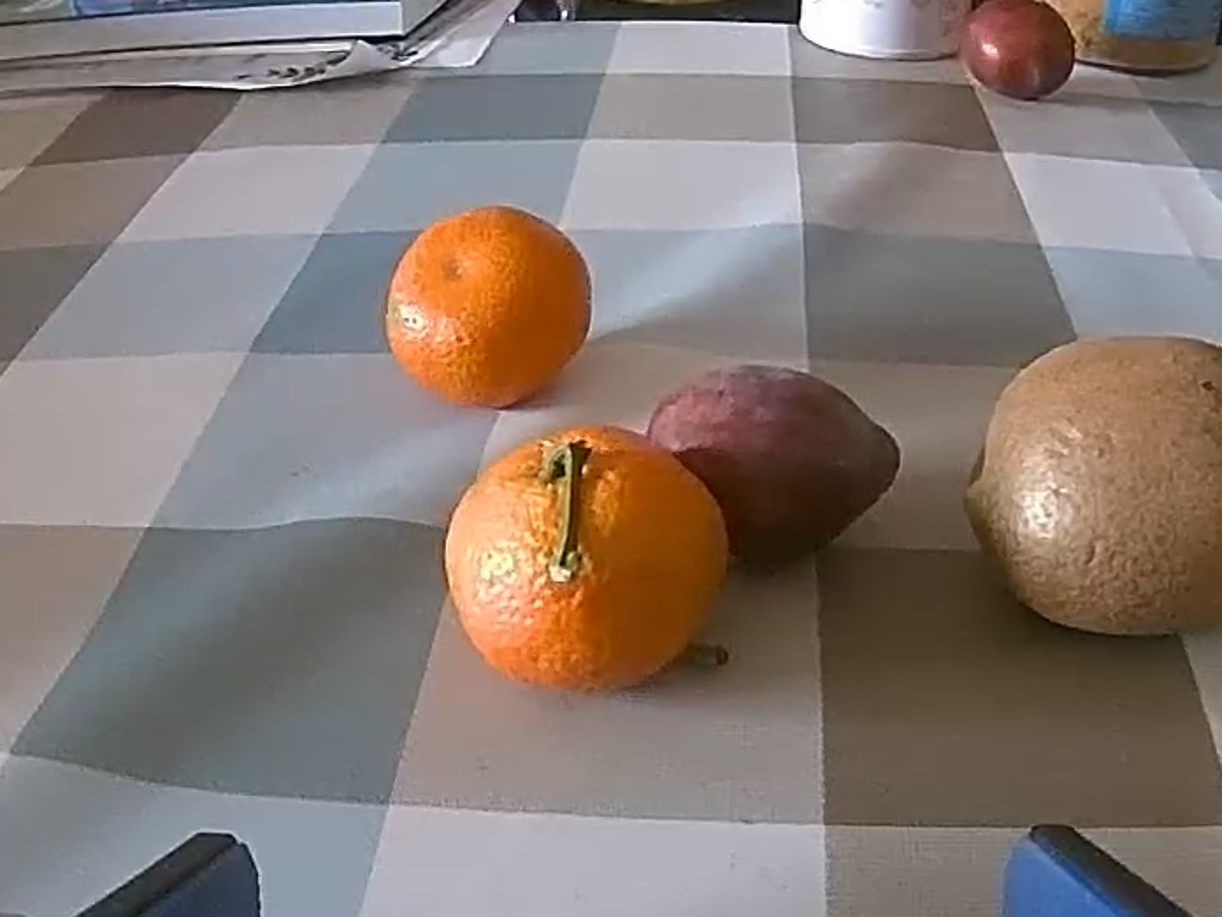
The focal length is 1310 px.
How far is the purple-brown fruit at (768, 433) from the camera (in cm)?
22.4
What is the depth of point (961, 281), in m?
0.310
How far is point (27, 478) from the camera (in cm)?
25.4
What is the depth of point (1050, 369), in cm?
20.4
